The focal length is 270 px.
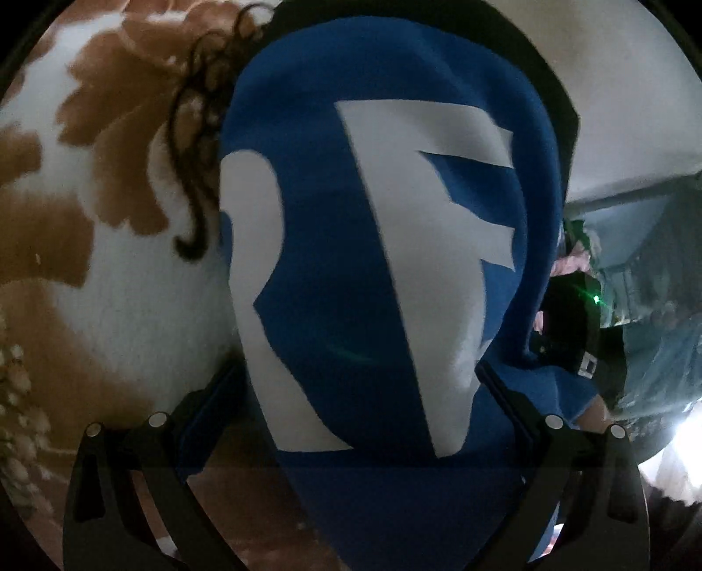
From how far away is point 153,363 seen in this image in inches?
3.01

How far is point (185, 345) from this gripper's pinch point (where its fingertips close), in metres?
0.079

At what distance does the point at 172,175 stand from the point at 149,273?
44 millimetres

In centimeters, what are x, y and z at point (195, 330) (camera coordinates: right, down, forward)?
(-6.3, 1.6, 9.2)

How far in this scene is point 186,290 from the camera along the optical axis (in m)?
0.091

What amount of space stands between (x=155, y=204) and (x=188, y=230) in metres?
0.019

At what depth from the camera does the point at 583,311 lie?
0.675ft

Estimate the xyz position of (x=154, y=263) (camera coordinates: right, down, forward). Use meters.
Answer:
(-0.077, -0.010, 0.082)

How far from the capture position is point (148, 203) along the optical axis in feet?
0.262

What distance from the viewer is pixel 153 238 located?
82 millimetres

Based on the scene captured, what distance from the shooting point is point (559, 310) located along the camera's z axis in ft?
0.831

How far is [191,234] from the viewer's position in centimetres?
9.4

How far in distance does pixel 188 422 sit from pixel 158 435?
0.012m

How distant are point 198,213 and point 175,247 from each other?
0.060 ft

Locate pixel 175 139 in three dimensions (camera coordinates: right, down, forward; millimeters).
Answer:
(-83, -69, 88)

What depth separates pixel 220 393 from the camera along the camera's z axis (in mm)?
85

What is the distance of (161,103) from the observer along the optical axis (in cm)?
8.0

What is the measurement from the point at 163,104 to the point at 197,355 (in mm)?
119
